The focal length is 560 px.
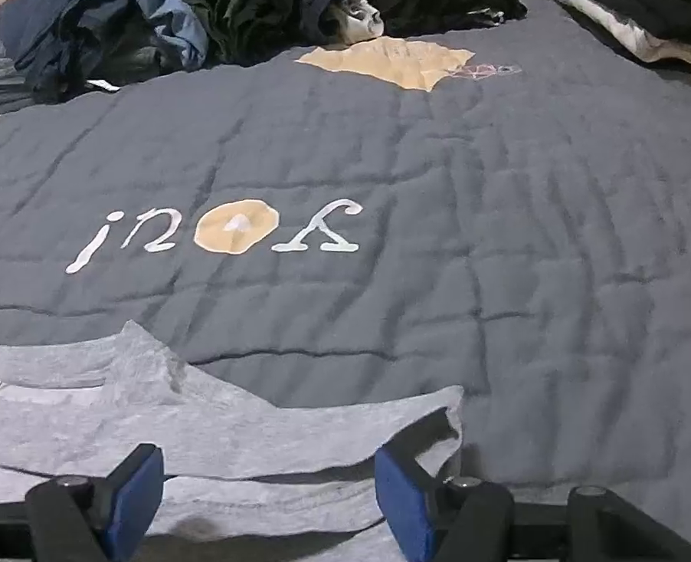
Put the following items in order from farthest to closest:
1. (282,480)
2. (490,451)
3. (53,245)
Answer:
(53,245) > (490,451) > (282,480)

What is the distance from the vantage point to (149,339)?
0.868ft

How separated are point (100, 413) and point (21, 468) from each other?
44mm

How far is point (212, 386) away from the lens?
251mm

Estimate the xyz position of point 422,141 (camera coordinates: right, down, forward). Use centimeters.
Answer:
(6.6, -11.7, 47.0)

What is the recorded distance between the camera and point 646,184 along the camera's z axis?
0.408 meters

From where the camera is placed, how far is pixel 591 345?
279 mm

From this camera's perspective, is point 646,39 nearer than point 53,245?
No

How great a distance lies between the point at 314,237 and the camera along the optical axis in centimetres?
36.0

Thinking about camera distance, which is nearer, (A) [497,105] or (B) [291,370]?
(B) [291,370]

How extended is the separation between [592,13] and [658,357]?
0.728 m

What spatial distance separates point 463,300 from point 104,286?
21.3 cm

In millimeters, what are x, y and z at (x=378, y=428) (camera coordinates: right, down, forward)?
(12, 51, 195)

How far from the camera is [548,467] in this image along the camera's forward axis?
22.6 centimetres

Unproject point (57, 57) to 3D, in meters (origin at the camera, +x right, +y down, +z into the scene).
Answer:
(-0.341, -0.282, 0.597)

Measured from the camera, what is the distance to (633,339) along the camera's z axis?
280 mm

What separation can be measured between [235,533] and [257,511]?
0.011 meters

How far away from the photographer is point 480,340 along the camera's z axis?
0.287m

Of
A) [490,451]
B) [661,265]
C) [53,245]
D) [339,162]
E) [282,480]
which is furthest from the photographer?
[339,162]

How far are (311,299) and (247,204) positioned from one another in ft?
0.374

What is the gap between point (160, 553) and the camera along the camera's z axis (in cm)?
16.5

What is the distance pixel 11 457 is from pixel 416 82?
0.538 m

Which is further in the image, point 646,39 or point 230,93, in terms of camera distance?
point 646,39
